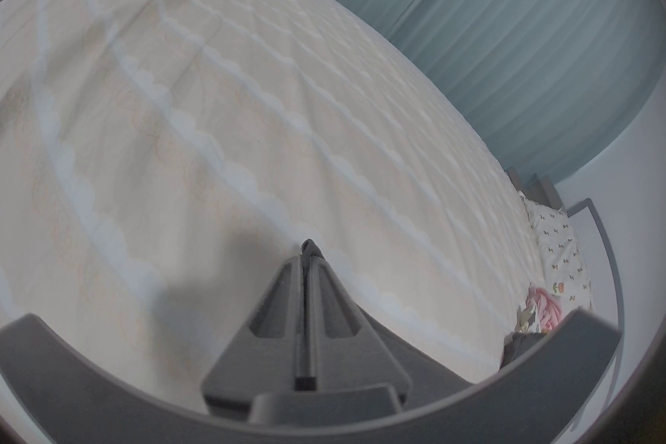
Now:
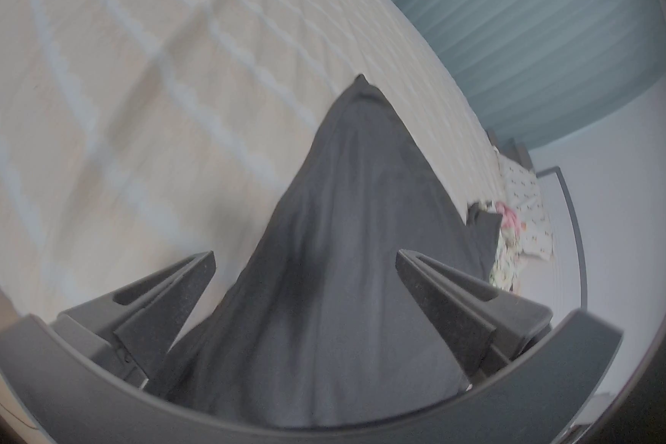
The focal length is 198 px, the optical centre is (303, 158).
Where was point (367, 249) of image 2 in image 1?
out of view
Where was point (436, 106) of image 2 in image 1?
[464, 194]
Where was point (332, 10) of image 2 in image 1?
[266, 68]
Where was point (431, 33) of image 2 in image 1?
[435, 70]
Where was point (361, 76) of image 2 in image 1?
[291, 262]
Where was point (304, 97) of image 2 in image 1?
hidden
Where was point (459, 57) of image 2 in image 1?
[470, 92]
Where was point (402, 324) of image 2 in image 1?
out of view
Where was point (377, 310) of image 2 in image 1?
out of view
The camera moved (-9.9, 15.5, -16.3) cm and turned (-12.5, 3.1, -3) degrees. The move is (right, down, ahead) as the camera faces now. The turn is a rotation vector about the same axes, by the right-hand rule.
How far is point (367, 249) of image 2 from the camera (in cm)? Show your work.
Match in image 1: out of view, so can't triangulate
Depth by eye ≈ 17.6 cm
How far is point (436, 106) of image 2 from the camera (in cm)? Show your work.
Match in image 1: (464, 194)
Lens distortion: too large to triangulate
Depth by eye ≈ 46.7 cm
